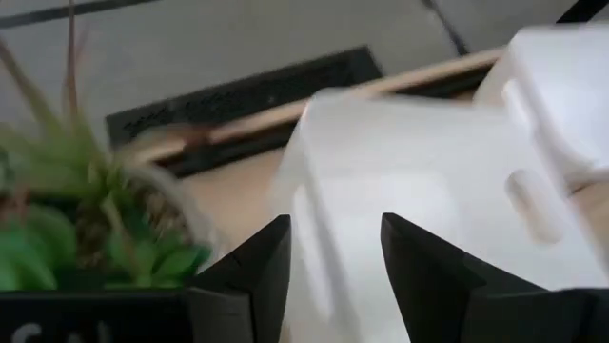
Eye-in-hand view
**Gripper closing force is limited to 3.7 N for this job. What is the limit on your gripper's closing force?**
My gripper's closing force is limited to 3.7 N.

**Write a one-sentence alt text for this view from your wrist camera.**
A blurry view past two black gripper fingers shows a white container with a handle hole and green foliage in a pot.

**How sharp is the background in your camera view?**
Blurry and out of focus.

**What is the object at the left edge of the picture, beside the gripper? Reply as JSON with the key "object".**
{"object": "potted plant"}

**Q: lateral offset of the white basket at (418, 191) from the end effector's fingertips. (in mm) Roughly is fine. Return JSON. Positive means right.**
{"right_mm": 77}

